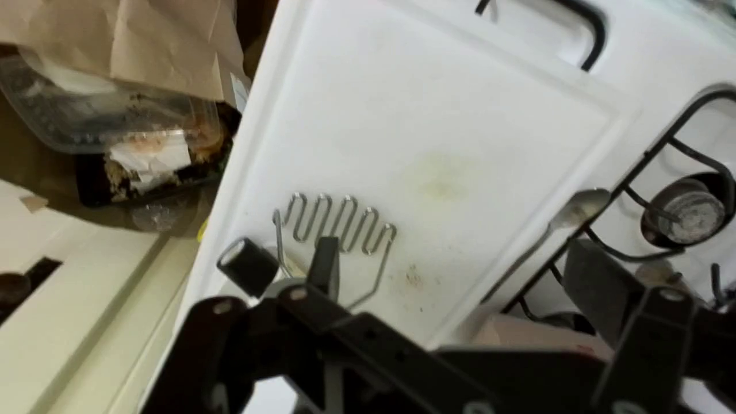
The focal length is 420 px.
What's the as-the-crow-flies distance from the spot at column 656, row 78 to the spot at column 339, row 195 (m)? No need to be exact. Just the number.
0.29

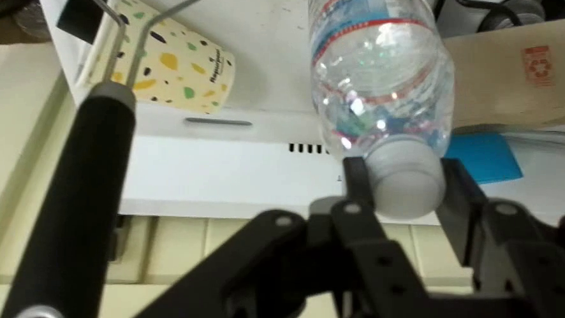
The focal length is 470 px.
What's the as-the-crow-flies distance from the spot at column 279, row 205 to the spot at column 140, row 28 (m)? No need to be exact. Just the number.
0.25

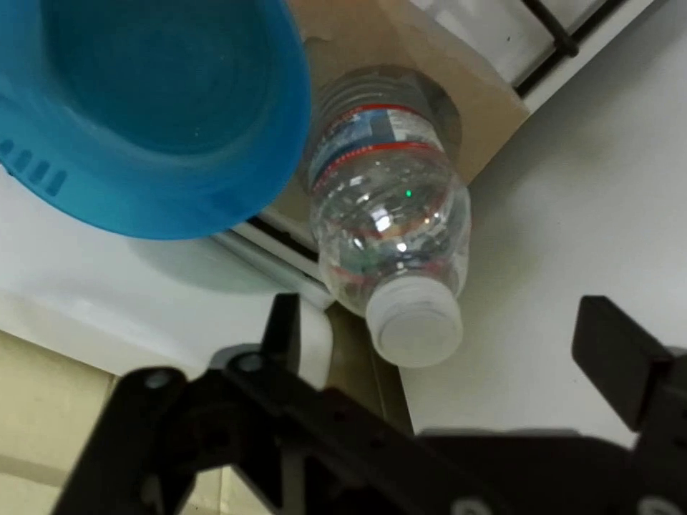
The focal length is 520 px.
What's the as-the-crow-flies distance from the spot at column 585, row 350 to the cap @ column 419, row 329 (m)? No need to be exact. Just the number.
0.05

